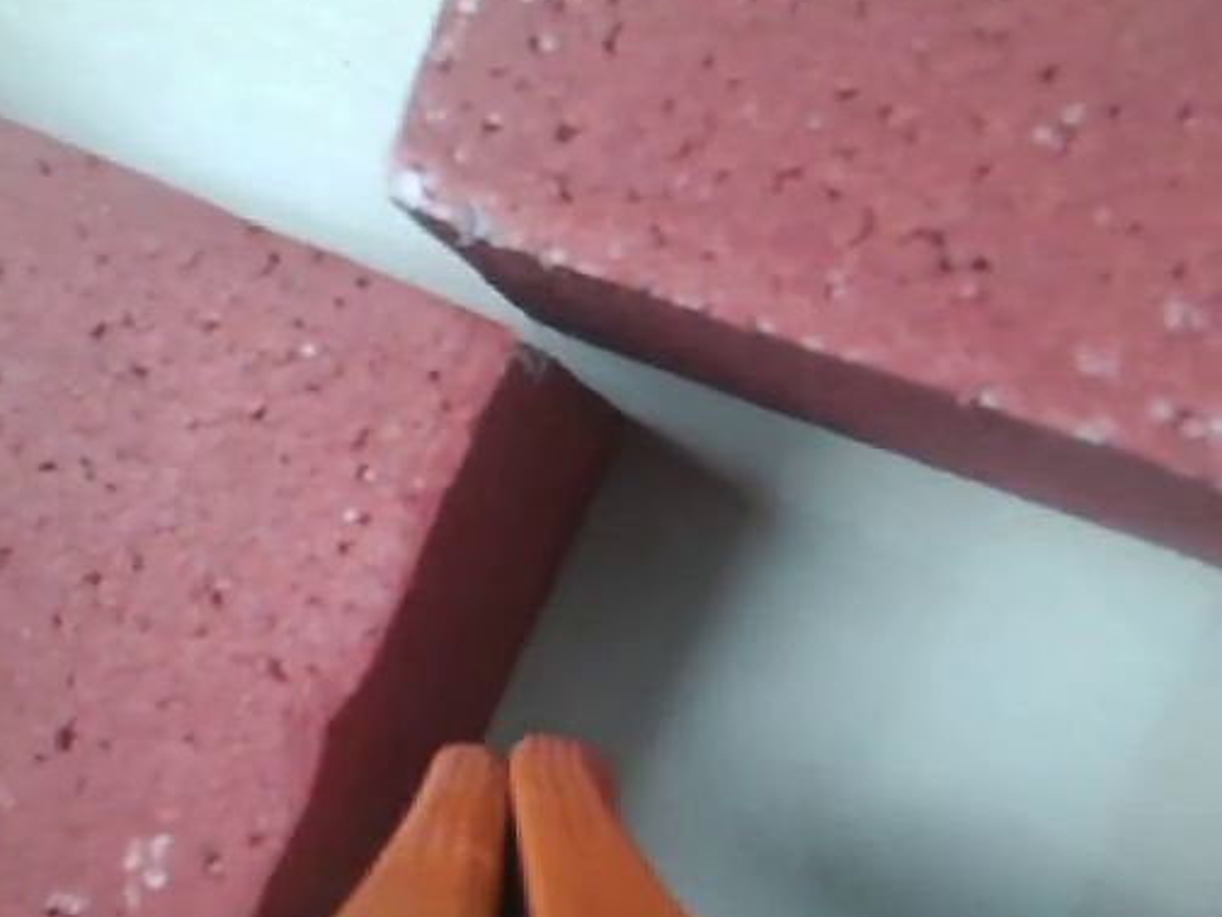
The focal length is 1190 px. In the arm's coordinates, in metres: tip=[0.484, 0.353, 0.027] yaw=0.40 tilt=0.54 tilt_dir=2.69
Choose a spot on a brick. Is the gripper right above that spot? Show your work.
Brick: pixel (161, 522)
Spot straight below the gripper: (630, 765)
Gap right in the image ≈ -0.036 m
Gap up in the image ≈ 0.031 m
Image right, in the arm's axes = (cos(yaw), sin(yaw)) = (cos(0.40), sin(0.40)) = (0.921, 0.389)
Image up, in the arm's axes = (-sin(yaw), cos(yaw)) = (-0.389, 0.921)
Move = gap right * image right + gap up * image up = -0.036 * (0.921, 0.389) + 0.031 * (-0.389, 0.921) = (-0.045, 0.015) m
Target = tip + move = (0.484, 0.353) + (-0.045, 0.015) = (0.439, 0.368) m
Distance to move = sqrt((-0.045)^2 + 0.015^2) = 0.047 m
Lined up (within 0.02 m)? 0.047 >= 0.02, so no
